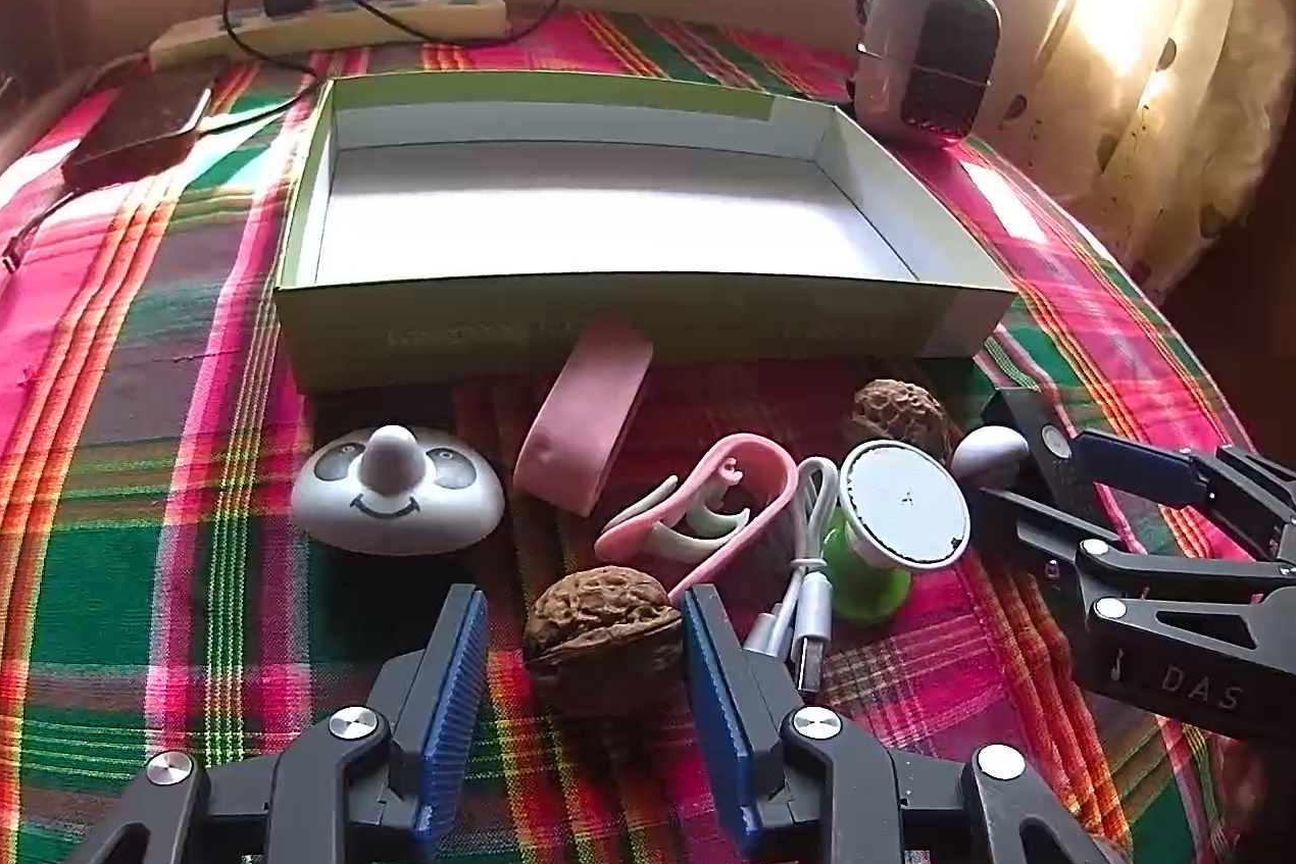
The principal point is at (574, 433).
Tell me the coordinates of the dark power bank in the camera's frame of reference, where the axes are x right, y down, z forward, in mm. (-220, -156, 230)
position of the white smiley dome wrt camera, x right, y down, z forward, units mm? (-36, 10, 119)
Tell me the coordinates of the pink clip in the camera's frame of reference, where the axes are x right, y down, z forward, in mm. (30, 15, 140)
